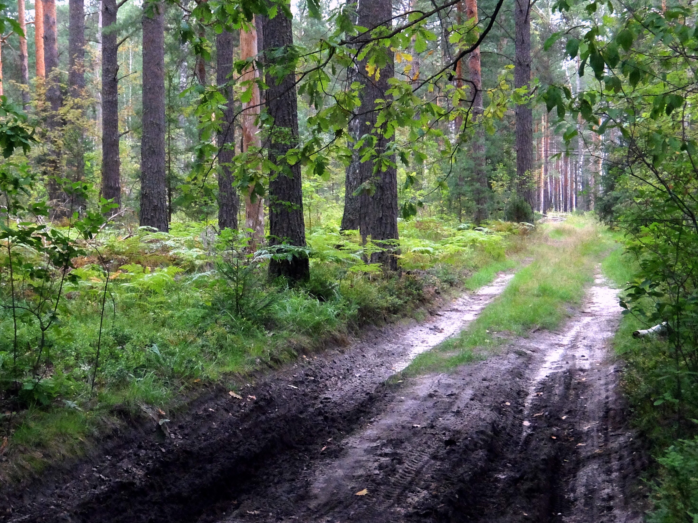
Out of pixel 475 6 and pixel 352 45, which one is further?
pixel 475 6

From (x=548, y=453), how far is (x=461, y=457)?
84cm

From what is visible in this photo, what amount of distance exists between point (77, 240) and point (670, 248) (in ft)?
30.3

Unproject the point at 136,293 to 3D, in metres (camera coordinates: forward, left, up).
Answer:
(7.70, 2.86, -0.43)

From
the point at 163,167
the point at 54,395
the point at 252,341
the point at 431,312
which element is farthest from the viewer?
the point at 163,167

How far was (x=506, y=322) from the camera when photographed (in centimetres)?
975

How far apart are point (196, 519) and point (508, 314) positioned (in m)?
7.35

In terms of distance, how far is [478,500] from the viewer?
172 inches

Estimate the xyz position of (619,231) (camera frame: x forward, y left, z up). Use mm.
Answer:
(20043, -9307, 1042)

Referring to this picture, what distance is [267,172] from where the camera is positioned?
4.32 metres

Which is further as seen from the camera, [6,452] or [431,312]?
[431,312]

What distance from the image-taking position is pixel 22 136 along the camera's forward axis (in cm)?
360

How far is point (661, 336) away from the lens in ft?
24.0

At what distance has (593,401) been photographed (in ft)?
20.8

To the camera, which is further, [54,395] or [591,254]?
[591,254]

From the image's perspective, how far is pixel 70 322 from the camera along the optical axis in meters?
6.34

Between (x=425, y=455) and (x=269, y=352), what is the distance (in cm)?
249

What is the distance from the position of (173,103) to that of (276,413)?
12.6m

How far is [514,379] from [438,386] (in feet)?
3.34

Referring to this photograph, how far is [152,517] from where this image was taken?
398cm

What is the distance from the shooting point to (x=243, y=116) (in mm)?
11378

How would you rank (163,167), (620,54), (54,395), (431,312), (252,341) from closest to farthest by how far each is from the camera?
(620,54) → (54,395) → (252,341) → (431,312) → (163,167)

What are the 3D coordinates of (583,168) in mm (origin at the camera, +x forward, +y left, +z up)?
(50294, -20283, 8056)
